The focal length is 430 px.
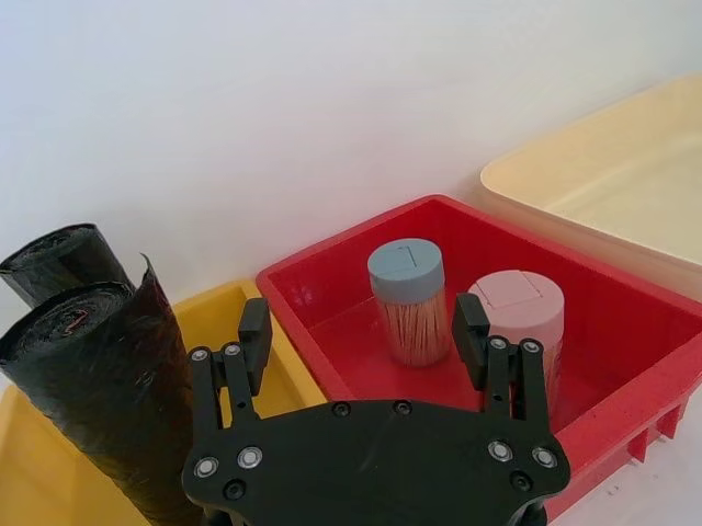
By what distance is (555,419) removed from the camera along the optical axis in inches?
9.99

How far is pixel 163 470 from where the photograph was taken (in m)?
0.182

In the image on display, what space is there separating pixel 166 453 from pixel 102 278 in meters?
0.106

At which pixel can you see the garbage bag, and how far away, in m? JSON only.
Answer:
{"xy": [104, 416], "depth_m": 0.157}

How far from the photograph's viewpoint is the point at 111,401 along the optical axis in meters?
0.155

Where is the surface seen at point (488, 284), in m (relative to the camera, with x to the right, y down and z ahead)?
(0.079, 0.011, 0.246)

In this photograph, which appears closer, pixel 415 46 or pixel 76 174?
pixel 76 174

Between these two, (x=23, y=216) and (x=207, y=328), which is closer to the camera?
(x=23, y=216)

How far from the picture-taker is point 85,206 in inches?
10.70

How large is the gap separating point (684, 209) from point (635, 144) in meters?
0.114

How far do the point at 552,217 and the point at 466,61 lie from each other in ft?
0.542

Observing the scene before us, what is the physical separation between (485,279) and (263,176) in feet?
0.586

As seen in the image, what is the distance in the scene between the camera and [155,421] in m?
0.169

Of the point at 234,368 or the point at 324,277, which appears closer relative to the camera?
the point at 234,368

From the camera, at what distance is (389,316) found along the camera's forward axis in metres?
0.295

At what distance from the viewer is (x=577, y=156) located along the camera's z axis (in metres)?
0.453

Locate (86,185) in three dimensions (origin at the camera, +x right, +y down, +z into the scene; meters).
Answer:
(-0.166, -0.050, 0.269)

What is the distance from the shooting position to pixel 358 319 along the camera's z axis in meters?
0.373
